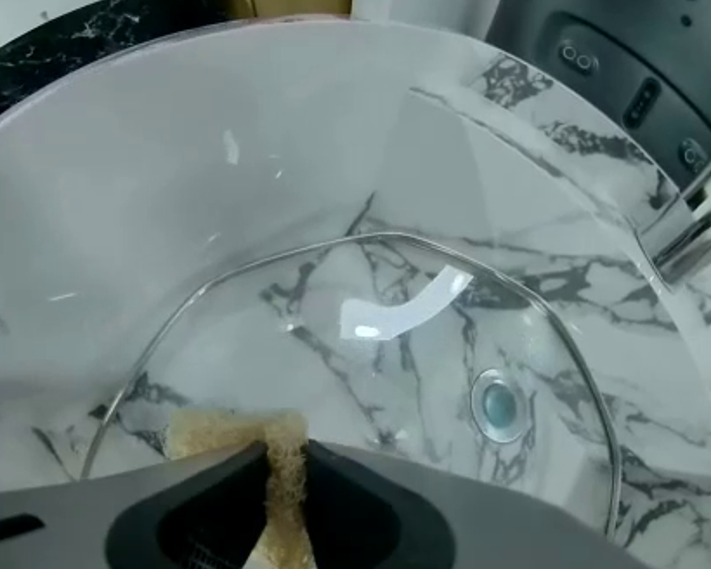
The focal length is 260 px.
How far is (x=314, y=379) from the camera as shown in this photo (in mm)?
170

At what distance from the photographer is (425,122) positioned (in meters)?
0.168

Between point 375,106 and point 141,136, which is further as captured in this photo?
point 375,106

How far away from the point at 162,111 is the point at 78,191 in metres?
0.038

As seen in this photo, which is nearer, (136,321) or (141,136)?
(141,136)

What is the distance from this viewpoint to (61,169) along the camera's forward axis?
4.4 centimetres

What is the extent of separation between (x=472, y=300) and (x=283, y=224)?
16.5cm

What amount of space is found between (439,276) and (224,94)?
0.208 meters

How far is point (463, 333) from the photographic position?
0.223 m

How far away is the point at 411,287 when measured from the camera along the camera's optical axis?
0.236m

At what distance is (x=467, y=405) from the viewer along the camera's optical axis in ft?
0.620

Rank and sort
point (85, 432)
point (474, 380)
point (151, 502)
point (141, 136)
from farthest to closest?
point (474, 380) > point (85, 432) > point (141, 136) > point (151, 502)

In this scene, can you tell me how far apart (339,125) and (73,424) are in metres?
0.260

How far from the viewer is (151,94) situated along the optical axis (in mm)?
56

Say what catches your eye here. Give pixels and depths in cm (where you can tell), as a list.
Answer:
- tan scrub sponge (248, 438): 9.1 cm
- drain (498, 406): 19.5 cm
- marble sink (58, 215): 5.0 cm
- glass pot lid (420, 372)

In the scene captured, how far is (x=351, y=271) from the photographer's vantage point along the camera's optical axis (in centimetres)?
22.9

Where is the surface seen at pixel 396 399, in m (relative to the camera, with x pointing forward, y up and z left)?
(0.177, -0.080, -0.031)

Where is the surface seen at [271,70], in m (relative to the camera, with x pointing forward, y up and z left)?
(0.085, 0.084, 0.027)
